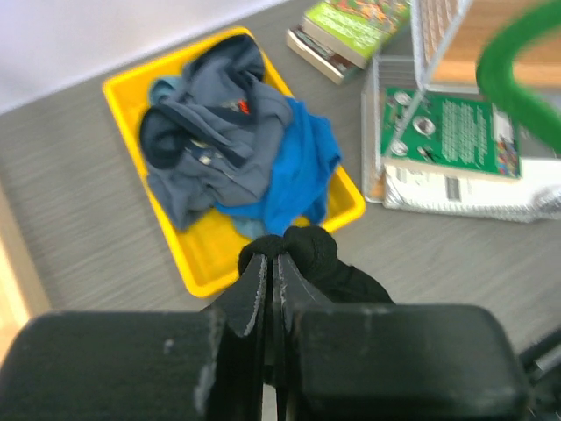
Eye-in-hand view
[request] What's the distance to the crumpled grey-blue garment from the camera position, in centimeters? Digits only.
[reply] 42.2
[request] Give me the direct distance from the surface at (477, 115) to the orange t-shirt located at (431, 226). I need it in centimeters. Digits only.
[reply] not visible
